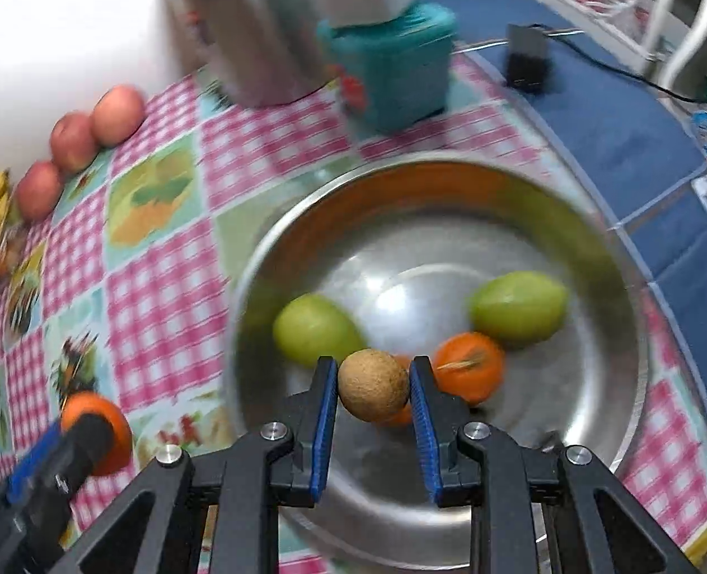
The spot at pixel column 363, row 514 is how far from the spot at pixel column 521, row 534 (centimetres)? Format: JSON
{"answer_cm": 13.8}

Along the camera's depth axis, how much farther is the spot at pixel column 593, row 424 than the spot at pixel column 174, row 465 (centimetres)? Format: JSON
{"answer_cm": 8.1}

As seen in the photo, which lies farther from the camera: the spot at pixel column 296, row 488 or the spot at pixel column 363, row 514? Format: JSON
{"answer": "spot at pixel column 363, row 514"}

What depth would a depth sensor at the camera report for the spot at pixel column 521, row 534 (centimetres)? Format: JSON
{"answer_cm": 4.5}

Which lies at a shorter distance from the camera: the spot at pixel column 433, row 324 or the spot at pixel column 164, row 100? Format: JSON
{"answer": "spot at pixel column 433, row 324"}

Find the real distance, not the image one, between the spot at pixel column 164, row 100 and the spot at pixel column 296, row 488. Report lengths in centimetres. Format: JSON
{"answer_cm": 43.8}

